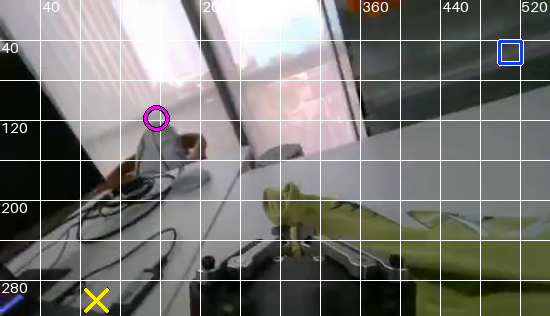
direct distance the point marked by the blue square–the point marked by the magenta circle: 186 centimetres.
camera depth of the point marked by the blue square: 98 centimetres.
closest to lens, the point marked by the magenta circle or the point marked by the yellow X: The point marked by the yellow X.
